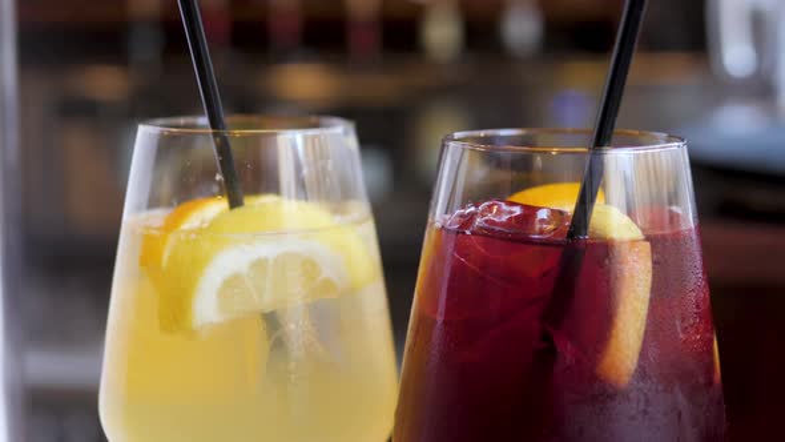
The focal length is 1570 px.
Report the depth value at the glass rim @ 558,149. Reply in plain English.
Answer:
Along the camera's viewing axis, the glass rim @ 558,149 is 408 millimetres out.
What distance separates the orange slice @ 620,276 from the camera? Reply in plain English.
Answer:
The photo places the orange slice @ 620,276 at a depth of 407 millimetres.
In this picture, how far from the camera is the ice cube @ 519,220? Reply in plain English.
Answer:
From the viewpoint of this photo, the ice cube @ 519,220 is 414 millimetres away.
